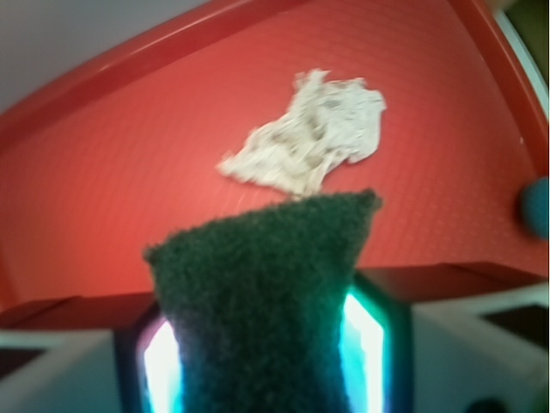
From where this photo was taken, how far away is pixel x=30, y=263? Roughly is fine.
19 cm
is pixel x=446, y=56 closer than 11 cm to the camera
nope
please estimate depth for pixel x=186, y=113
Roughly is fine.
19 cm
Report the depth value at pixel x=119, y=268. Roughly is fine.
19 cm
